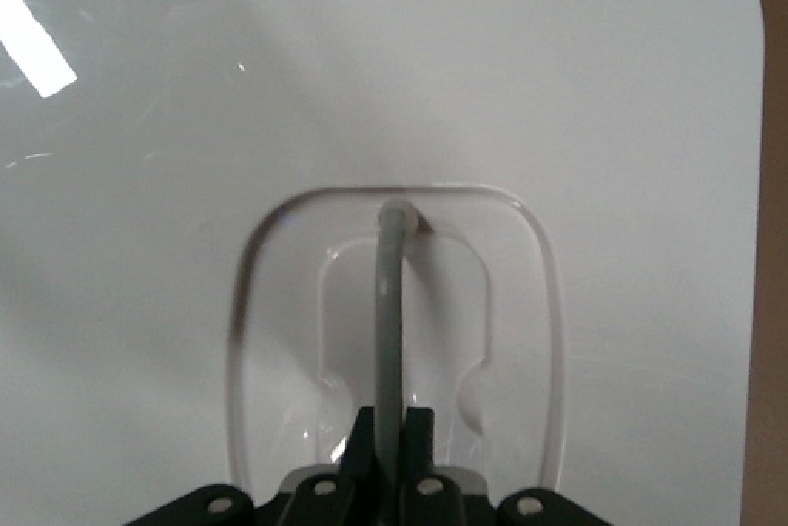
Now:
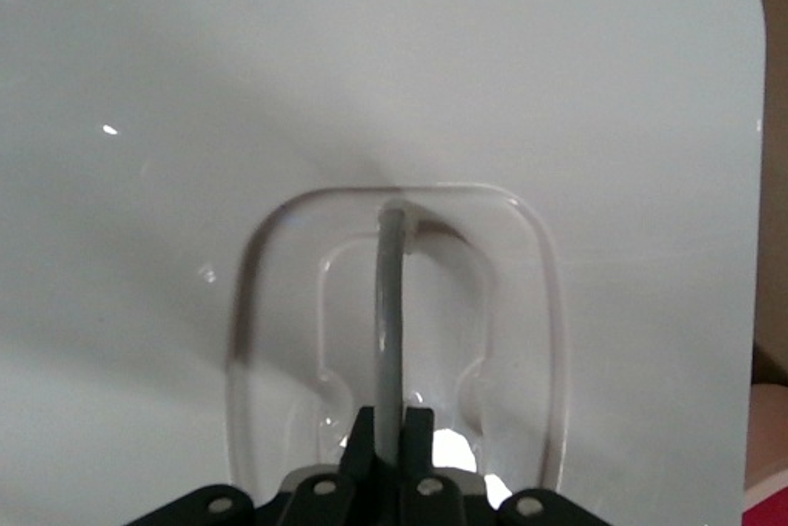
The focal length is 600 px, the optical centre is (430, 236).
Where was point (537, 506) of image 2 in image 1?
on the gripper
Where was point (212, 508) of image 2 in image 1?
on the gripper
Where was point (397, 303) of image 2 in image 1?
moved
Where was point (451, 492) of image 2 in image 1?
on the gripper
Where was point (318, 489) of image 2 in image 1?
on the gripper
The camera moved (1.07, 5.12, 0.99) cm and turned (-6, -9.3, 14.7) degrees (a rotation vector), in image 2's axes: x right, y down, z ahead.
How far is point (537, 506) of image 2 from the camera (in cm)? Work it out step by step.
In image 1: it moves with the camera, so can't triangulate
Depth ≈ 10.9 cm
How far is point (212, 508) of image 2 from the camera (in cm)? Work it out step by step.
In image 1: it moves with the camera, so can't triangulate
Depth ≈ 10.9 cm
